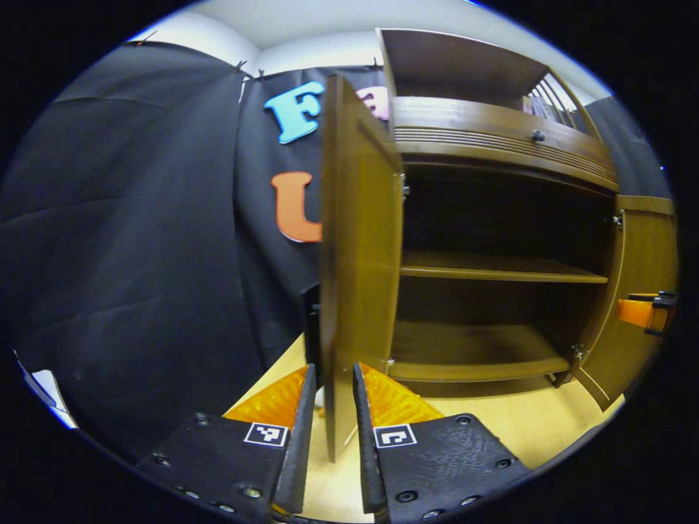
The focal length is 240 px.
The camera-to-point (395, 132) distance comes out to 32.5 cm.
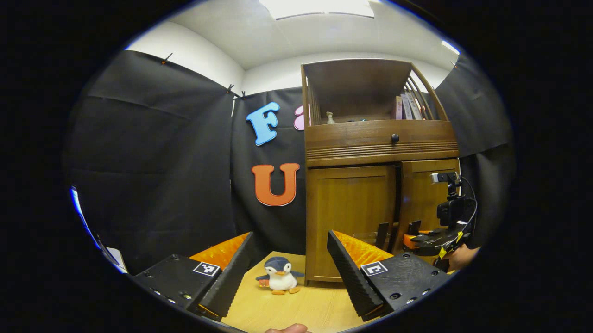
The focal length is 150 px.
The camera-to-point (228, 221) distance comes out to 75.2 cm.
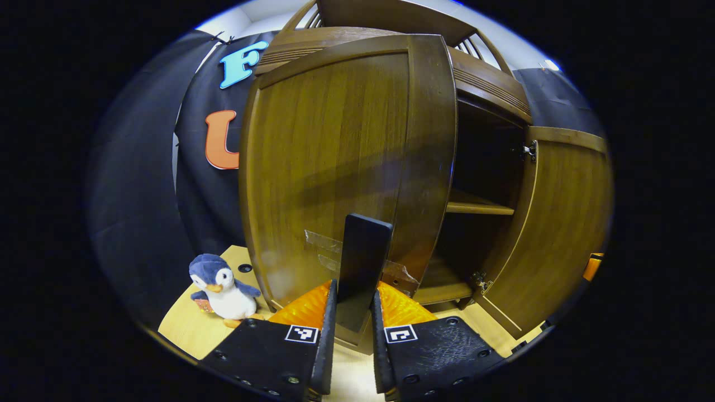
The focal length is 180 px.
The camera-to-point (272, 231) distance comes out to 23.1 cm.
